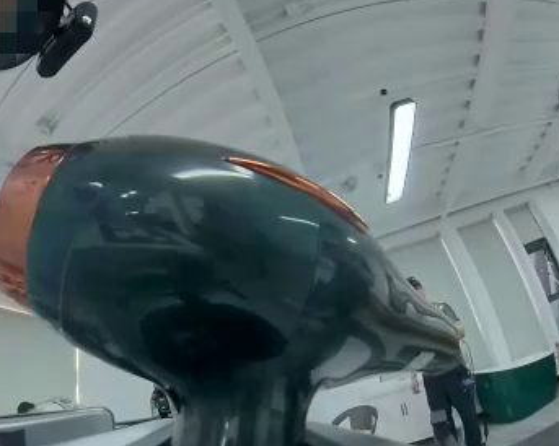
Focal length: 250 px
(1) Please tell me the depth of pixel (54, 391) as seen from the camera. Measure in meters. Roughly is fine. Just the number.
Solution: 2.0
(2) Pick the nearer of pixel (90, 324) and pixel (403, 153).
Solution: pixel (90, 324)
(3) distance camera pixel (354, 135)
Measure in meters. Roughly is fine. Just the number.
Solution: 2.2
